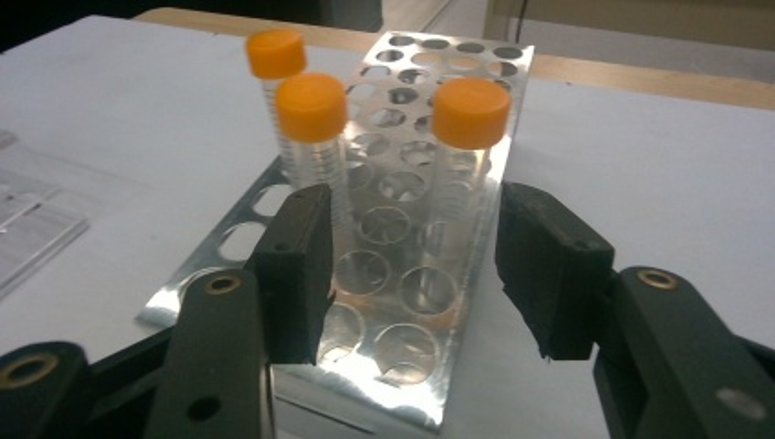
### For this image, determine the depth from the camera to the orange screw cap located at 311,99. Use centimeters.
11 centimeters

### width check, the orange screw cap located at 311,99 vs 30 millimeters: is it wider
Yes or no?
no

